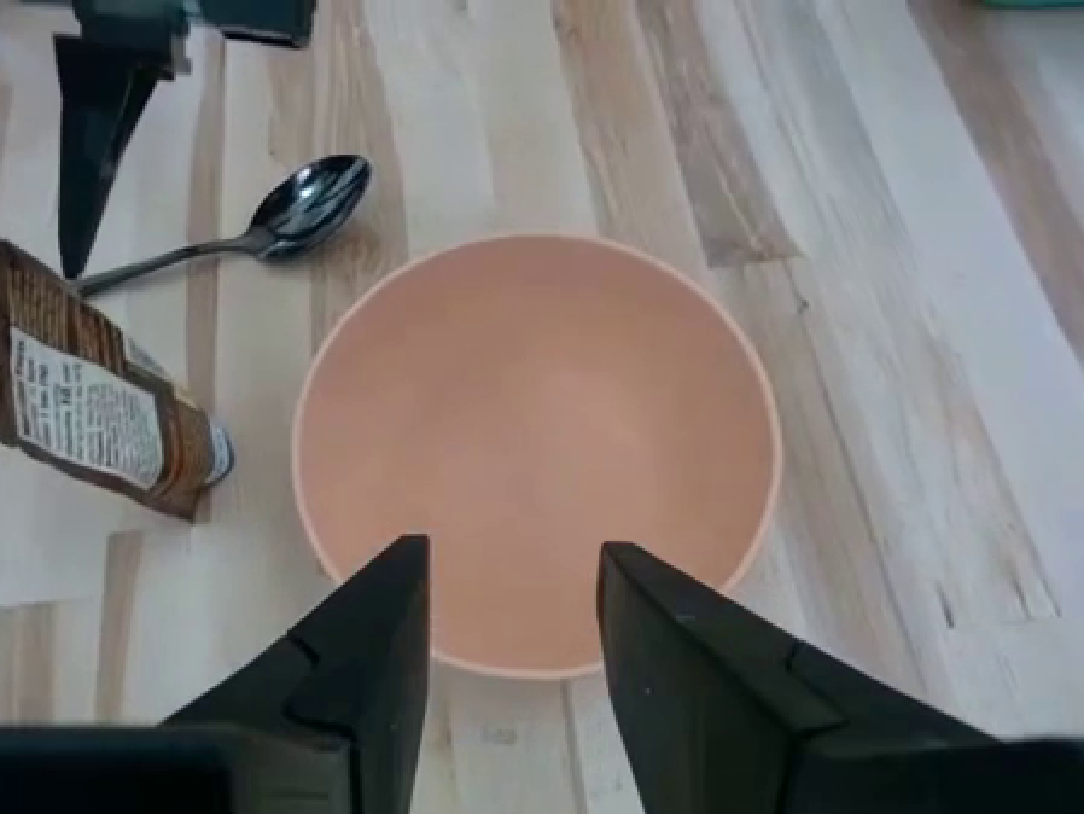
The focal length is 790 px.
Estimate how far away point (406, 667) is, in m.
0.08
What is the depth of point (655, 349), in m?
0.27
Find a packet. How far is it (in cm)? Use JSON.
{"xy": [83, 402], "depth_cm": 25.4}
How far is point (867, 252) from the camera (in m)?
0.34
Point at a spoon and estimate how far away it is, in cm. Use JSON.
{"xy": [307, 206], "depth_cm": 34.9}
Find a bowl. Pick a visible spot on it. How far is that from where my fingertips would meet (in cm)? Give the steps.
Where the fingertips would meet: at (522, 571), depth ~ 10.9 cm
Bowl: at (537, 411), depth ~ 30.6 cm
Forward = object depth - fingertip depth = 30.6 - 10.9 = 19.7 cm
Right of the fingertips ~ 2.5 cm
Down from the fingertips ~ -2.9 cm
Straight-line distance = sqrt(forward**2 + right**2 + down**2) = sqrt(19.7**2 + 2.5**2 + (-2.9)**2) = 20.1 cm
